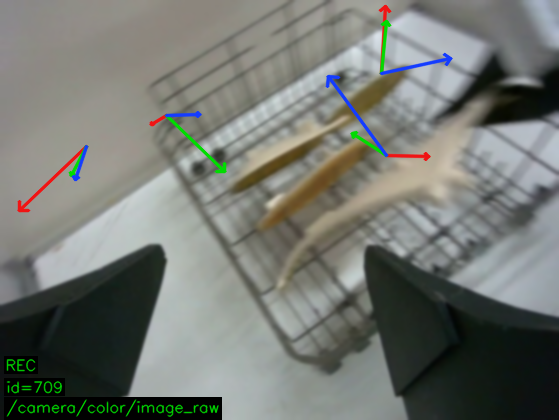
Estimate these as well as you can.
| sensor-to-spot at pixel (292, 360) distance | 52 cm |
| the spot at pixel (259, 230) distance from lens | 63 cm |
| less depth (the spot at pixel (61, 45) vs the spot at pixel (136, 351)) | the spot at pixel (136, 351) |
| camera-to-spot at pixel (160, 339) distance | 57 cm |
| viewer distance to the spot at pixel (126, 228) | 70 cm |
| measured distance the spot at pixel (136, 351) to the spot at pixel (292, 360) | 44 cm |
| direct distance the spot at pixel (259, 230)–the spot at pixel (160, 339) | 25 cm |
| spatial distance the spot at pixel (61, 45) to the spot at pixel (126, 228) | 34 cm |
